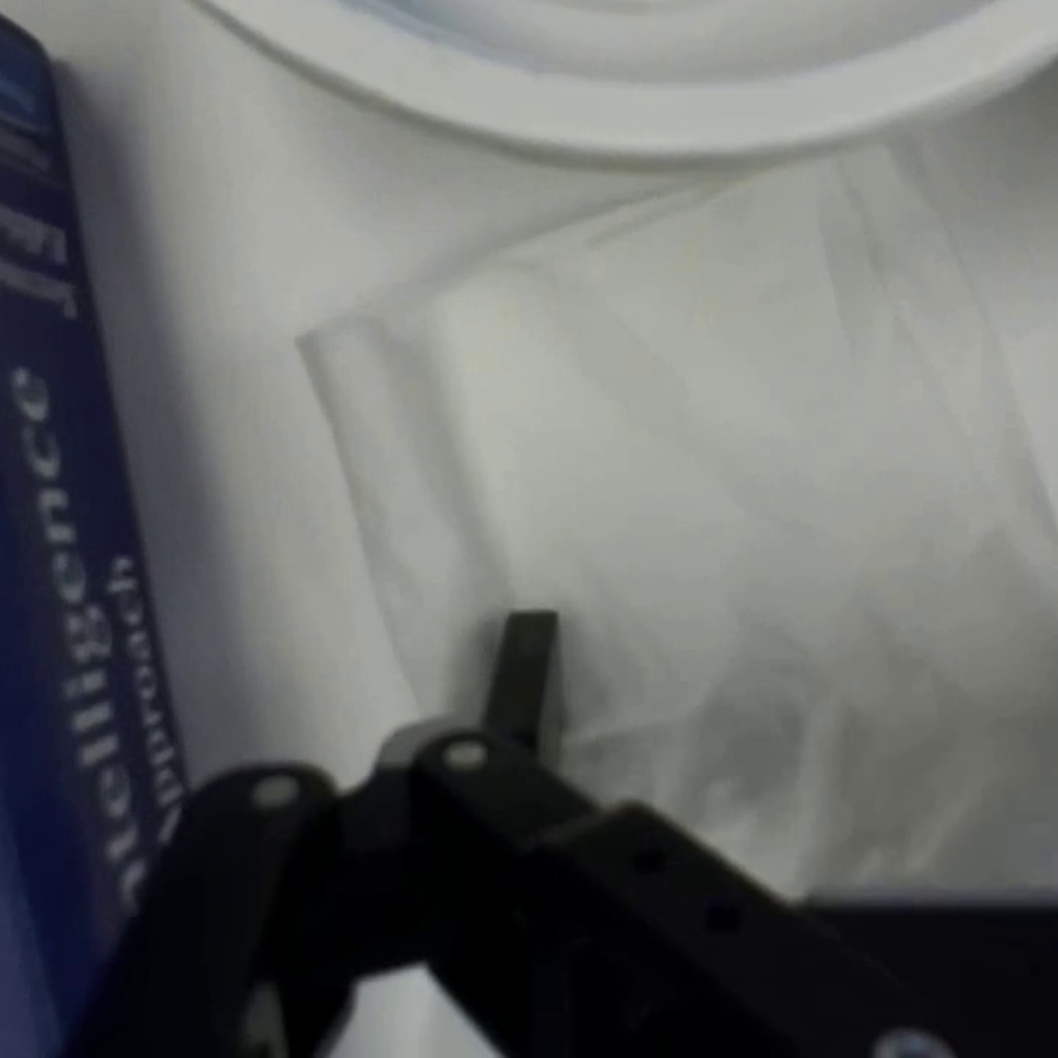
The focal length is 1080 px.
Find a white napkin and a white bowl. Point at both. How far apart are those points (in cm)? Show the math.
White napkin: at (678, 423), depth ≈ 17.2 cm
White bowl: at (822, 90), depth ≈ 11.2 cm
Offset across the image ≈ 3.1 cm
Depth offset = 17.2 - 11.2 = 6.0 cm
Distance = sqrt(offset across the image^2 + depth offset^2) = sqrt(3.1^2 + 6.0^2) = 6.8 cm
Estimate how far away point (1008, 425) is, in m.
0.176
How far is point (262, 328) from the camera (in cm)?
16.8
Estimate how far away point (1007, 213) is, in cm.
17.6
